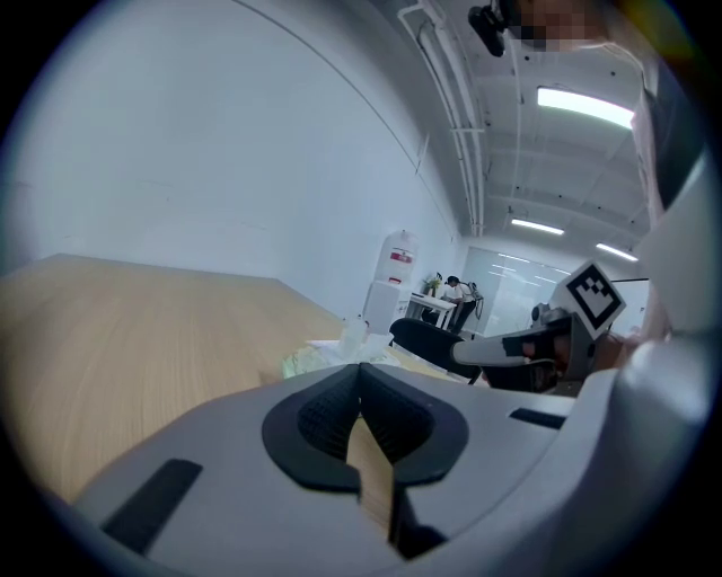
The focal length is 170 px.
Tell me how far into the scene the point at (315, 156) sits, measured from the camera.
Seen from the camera, the point at (315, 156) lies at a depth of 30.3 inches.
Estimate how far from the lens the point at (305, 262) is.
Along the camera's viewing axis, the point at (305, 262) is 36.5 inches out.
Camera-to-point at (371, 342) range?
The estimated depth of the point at (371, 342) from the camera is 8.2 inches.
